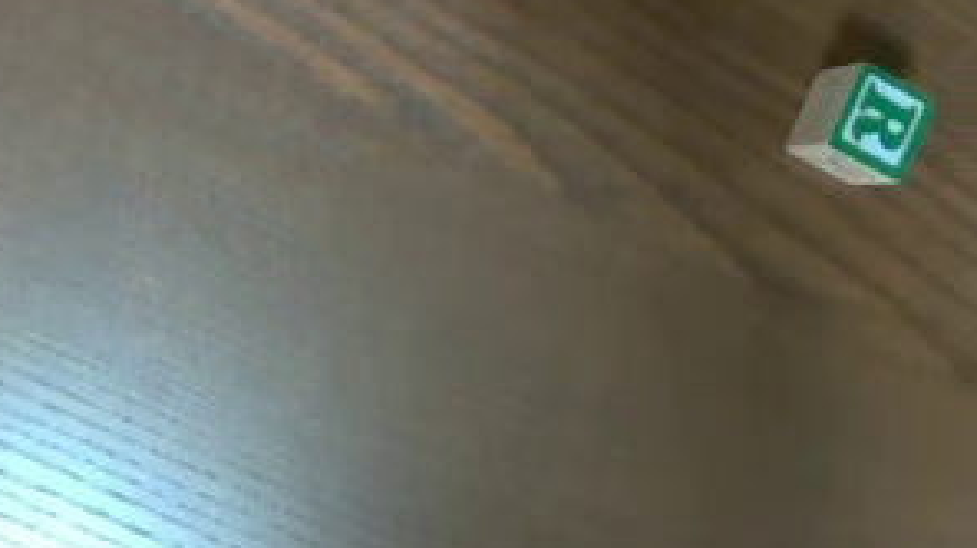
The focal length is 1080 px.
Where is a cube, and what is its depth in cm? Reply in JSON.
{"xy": [866, 117], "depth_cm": 34.0}
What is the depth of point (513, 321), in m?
0.355
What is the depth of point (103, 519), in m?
0.335
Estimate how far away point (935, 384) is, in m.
0.392
